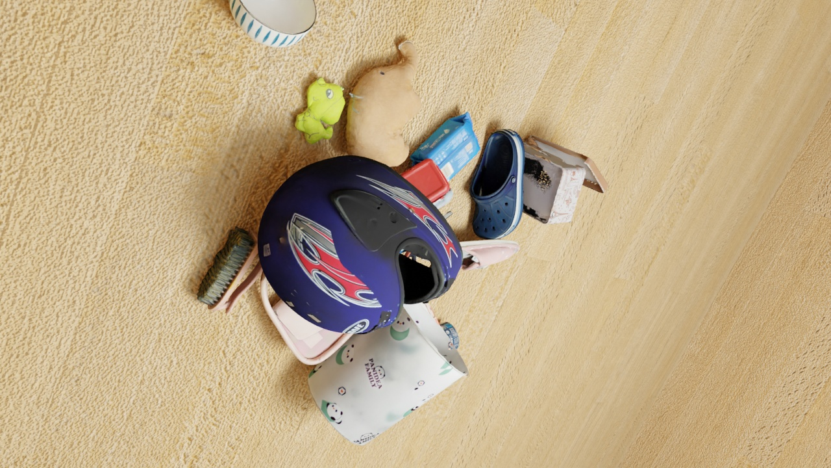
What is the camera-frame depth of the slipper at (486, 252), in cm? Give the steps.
Edges: (462, 256), (518, 251)
Actual size across the line of sight ≈ 12.5 cm
Size in pixels = √((518 - 462)² + (256 - 251)²) = 56 px
Focal length ≈ 600 px
Distance = focal length × actual size / size in pixels = 600 × 12.5 / 56 = 133.9 cm
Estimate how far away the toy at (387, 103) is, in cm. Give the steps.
Edges: (405, 40), (374, 160)
Actual size across the line of sight ≈ 21.1 cm
Size in pixels = √((405 - 374)² + (160 - 40)²) = 124 px
Distance = focal length × actual size / size in pixels = 600 × 21.1 / 124 = 102.1 cm
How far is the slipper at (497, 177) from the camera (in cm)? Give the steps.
Edges: (498, 130), (495, 239)
Actual size across the line of sight ≈ 23.2 cm
Size in pixels = √((498 - 495)² + (239 - 130)²) = 109 px
Distance = focal length × actual size / size in pixels = 600 × 23.2 / 109 = 127.7 cm
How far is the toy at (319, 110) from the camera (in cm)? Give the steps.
Edges: (332, 83), (308, 142)
Actual size across the line of sight ≈ 10.4 cm
Size in pixels = √((332 - 308)² + (142 - 83)²) = 64 px
Distance = focal length × actual size / size in pixels = 600 × 10.4 / 64 = 97.5 cm
